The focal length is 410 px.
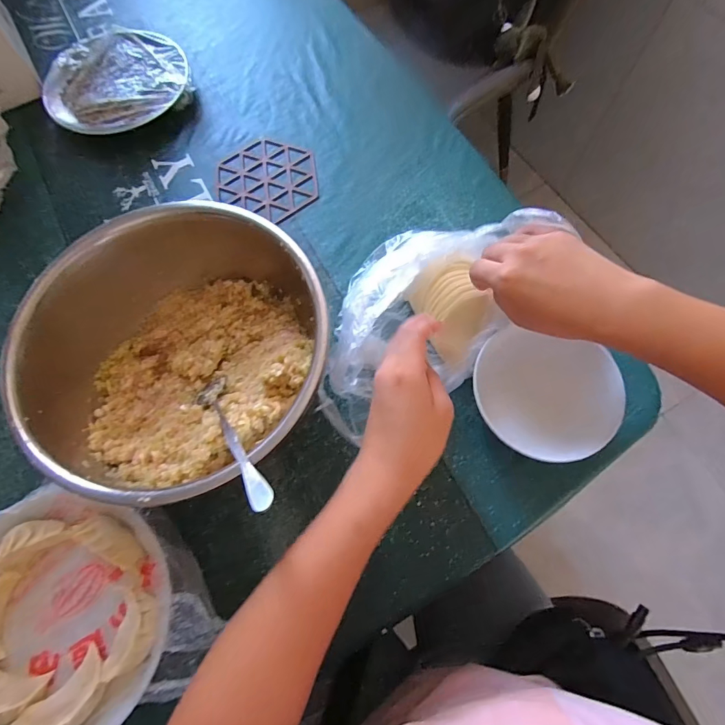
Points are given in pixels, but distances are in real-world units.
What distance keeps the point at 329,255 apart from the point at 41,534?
385mm

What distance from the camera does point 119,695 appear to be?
1.048 ft

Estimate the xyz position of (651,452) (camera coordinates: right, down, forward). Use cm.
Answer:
(81.3, 25.4, 115.0)

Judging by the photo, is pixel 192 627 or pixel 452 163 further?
pixel 452 163

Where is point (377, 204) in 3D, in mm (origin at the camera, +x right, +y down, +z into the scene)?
(19, -193, 500)

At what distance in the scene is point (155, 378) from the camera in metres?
0.417

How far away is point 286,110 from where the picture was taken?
554 millimetres

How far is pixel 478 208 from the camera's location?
1.613 ft

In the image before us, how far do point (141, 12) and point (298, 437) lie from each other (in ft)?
2.354

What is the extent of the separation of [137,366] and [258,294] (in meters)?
0.143

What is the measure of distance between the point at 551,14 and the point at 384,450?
1.122m

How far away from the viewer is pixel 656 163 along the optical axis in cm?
107.3

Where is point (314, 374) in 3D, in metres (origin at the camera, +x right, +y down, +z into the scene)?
(-0.037, 0.009, 0.317)

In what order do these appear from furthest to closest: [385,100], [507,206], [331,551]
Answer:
[385,100], [507,206], [331,551]

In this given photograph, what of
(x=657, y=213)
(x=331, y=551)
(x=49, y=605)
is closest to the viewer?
(x=331, y=551)

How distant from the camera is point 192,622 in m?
0.309

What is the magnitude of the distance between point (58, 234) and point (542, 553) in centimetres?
119.0

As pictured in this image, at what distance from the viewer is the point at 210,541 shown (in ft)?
1.201

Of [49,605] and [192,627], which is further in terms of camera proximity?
[49,605]

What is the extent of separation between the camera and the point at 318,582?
10.24 inches

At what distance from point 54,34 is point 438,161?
63.1 cm

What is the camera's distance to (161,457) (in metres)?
0.334
